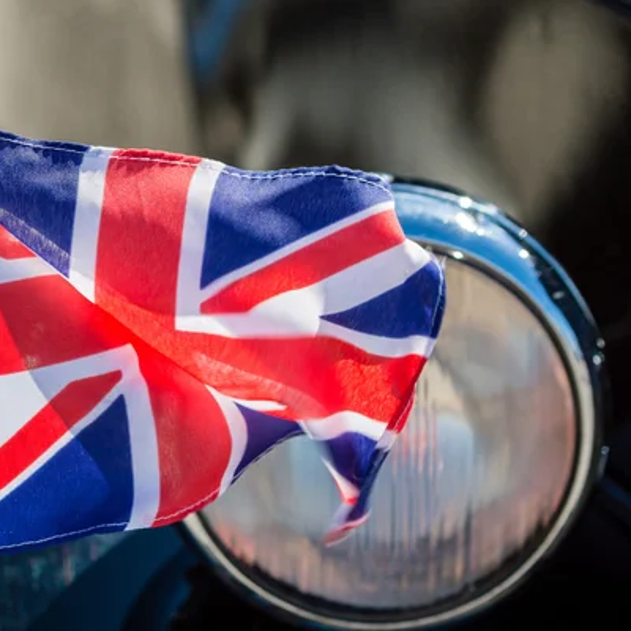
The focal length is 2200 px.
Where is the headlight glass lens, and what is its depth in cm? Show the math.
Position in the image: (428, 477)
Edges: (280, 590), (563, 366)
Apparent span = sqrt((563 - 280)**2 + (590 - 366)**2) = 361 px
Actual span ~ 17.2 cm
Depth = focal length * actual span / apparent span = 2200 * 17.2 / 361 = 104.8 cm
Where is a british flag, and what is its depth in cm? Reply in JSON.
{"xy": [126, 333], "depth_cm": 99.7}
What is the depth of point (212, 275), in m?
0.990
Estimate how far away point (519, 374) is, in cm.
103.6
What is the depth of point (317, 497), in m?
1.049
